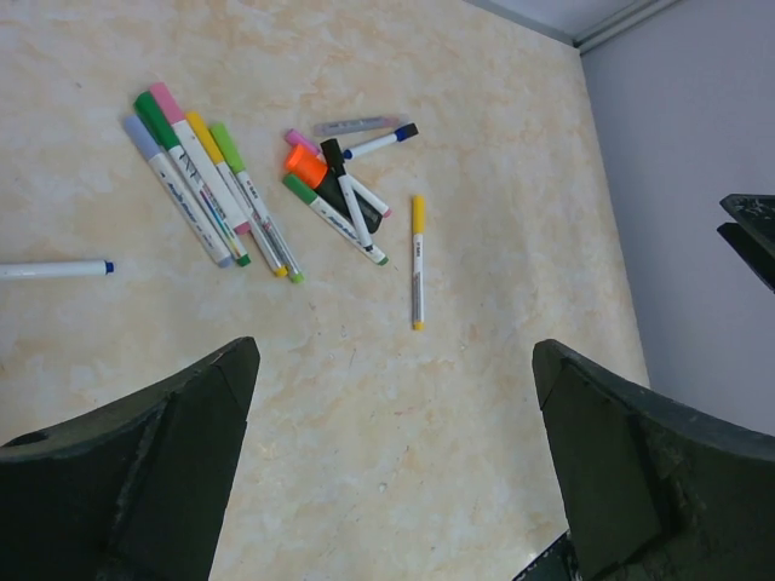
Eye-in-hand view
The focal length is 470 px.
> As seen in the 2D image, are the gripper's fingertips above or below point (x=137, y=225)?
Below
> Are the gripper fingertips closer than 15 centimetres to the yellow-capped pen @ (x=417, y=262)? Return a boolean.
False
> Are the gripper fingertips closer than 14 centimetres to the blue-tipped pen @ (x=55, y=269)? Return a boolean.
False
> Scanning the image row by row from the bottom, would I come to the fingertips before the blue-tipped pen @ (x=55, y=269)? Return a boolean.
True
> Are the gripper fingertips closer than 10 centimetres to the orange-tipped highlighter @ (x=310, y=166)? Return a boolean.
False
